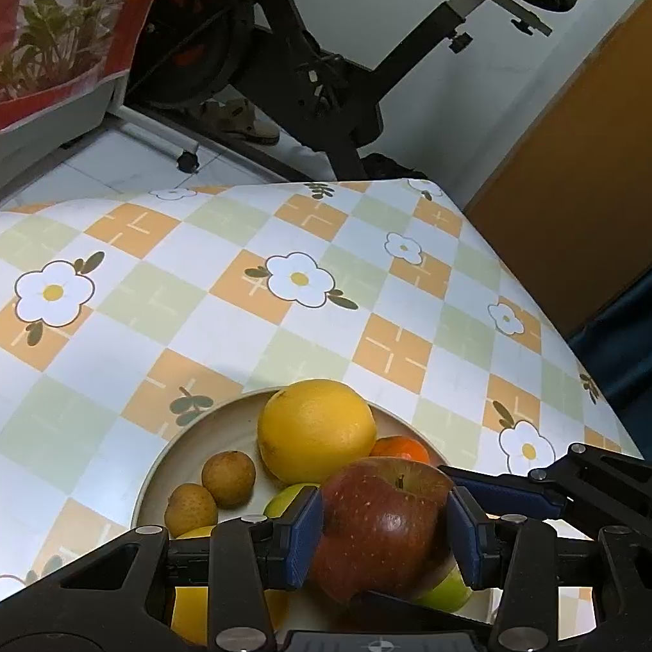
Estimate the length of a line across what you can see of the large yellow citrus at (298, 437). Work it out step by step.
Real span ≈ 6.0 cm
Opposite edges: (261, 460), (362, 399)
Apparent span = √((362 − 261)² + (460 − 399)²) = 118 px
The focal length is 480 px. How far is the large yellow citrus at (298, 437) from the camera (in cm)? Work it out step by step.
Depth = focal length × real span / apparent span = 480 × 6.0 / 118 = 24.4 cm
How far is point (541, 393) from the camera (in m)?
0.406
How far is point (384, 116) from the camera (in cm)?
122.0
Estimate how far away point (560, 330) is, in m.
0.895
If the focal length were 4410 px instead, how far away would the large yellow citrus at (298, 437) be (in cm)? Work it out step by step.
Depth = focal length × real span / apparent span = 4410 × 6.0 / 118 = 224.2 cm
